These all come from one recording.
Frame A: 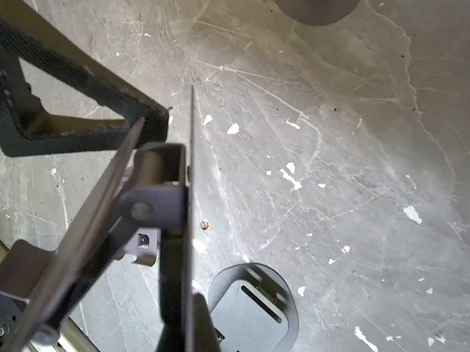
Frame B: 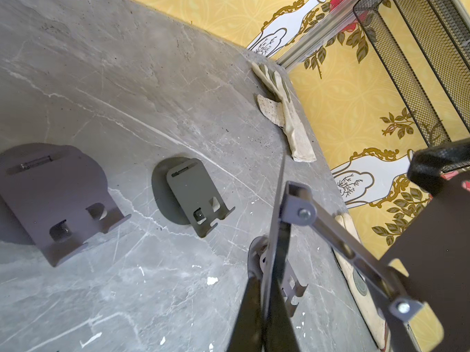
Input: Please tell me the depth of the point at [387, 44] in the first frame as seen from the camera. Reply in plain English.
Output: Judging by eye, the point at [387, 44] in the first frame is 0.270 meters from the camera.
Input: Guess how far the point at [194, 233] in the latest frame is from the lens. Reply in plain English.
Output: Looking through the camera, the point at [194, 233] in the latest frame is about 0.293 meters away.
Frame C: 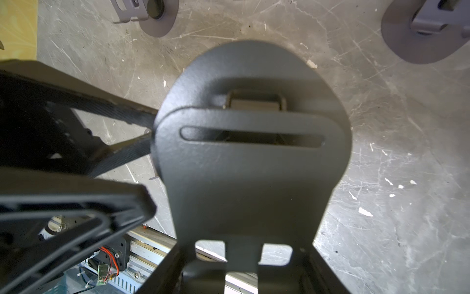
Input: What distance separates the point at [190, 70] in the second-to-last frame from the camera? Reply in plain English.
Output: Measured from the camera, the point at [190, 70] in the second-to-last frame is 0.393 meters away.
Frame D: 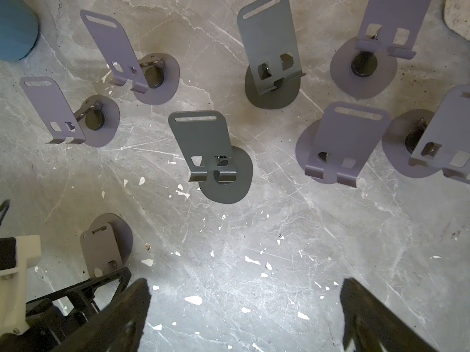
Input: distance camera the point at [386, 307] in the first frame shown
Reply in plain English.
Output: Along the camera's viewing axis, the point at [386, 307] in the first frame shown is 0.271 meters out.
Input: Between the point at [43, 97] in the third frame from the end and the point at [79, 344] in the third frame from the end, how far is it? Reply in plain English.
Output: Measured point to point, the point at [79, 344] in the third frame from the end and the point at [43, 97] in the third frame from the end are 0.204 meters apart.
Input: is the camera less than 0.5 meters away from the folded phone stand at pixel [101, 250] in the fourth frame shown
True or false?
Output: true
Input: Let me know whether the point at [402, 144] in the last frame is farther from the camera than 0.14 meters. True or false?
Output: true
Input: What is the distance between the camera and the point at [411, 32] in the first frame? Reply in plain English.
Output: The point at [411, 32] in the first frame lies at roughly 0.268 meters from the camera.
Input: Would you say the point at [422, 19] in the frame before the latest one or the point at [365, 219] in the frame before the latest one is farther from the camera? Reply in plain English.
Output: For the point at [422, 19] in the frame before the latest one versus the point at [365, 219] in the frame before the latest one, the deeper object is the point at [365, 219] in the frame before the latest one.
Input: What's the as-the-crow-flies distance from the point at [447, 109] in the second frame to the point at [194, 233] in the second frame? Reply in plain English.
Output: A string stretched from the point at [447, 109] in the second frame to the point at [194, 233] in the second frame would measure 0.636 meters.
